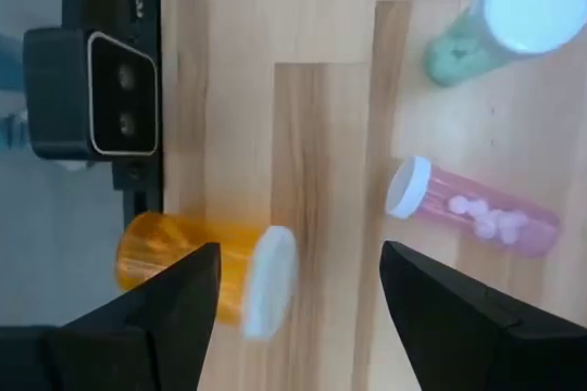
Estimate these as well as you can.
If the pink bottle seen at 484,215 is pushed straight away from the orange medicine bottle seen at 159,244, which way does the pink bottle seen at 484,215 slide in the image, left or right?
right

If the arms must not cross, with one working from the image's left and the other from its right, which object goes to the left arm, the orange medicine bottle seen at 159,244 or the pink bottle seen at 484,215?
the orange medicine bottle

